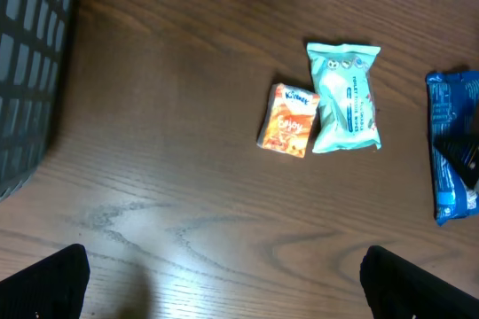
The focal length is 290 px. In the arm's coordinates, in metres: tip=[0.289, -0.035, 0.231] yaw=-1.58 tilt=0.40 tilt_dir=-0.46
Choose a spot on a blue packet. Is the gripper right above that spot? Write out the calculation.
Blue packet: pixel (454, 89)
Spot straight below the gripper: (184, 168)
Offset right in the image ~ 0.333 m
Offset up in the image ~ 0.099 m
Image right, in the arm's axes = (cos(yaw), sin(yaw)) = (cos(-1.58), sin(-1.58)) = (-0.009, -1.000)
Image up, in the arm's axes = (-sin(yaw), cos(yaw)) = (1.000, -0.009)
Move = offset right * image right + offset up * image up = 0.333 * (-0.009, -1.000) + 0.099 * (1.000, -0.009) = (0.096, -0.334) m
Target = tip + move = (0.289, -0.035) + (0.096, -0.334) = (0.385, -0.369) m
Length of the move = sqrt(0.096**2 + (-0.334)**2) = 0.348 m
Lined up (within 0.02 m)? 0.348 >= 0.02, so no
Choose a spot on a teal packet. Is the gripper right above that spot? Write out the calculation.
Teal packet: pixel (341, 62)
Spot straight below the gripper: (184, 168)
Offset right in the image ~ 0.167 m
Offset up in the image ~ 0.119 m
Image right, in the arm's axes = (cos(yaw), sin(yaw)) = (cos(-1.58), sin(-1.58)) = (-0.009, -1.000)
Image up, in the arm's axes = (-sin(yaw), cos(yaw)) = (1.000, -0.009)
Move = offset right * image right + offset up * image up = 0.167 * (-0.009, -1.000) + 0.119 * (1.000, -0.009) = (0.117, -0.168) m
Target = tip + move = (0.289, -0.035) + (0.117, -0.168) = (0.406, -0.203) m
Length of the move = sqrt(0.117**2 + (-0.168)**2) = 0.205 m
Lined up (within 0.02 m)? 0.205 >= 0.02, so no
